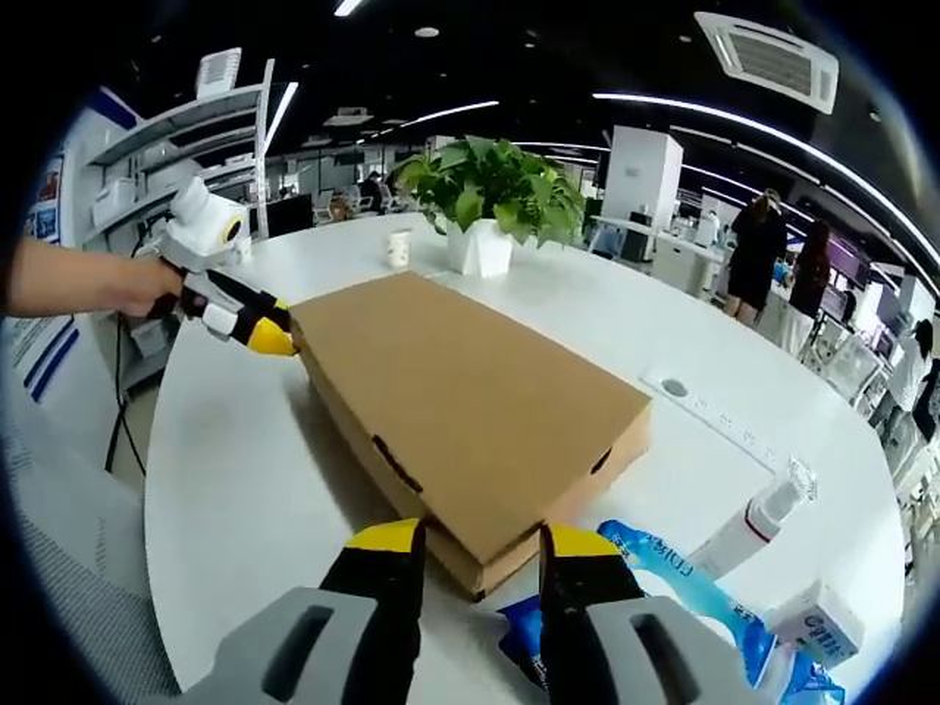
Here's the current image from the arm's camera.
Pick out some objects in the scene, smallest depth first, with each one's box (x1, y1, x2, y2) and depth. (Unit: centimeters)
green potted plant: [398, 137, 585, 276]; 49.6 cm
white paper cup: [386, 229, 411, 269]; 63.0 cm
white paper cup: [235, 236, 253, 261]; 77.4 cm

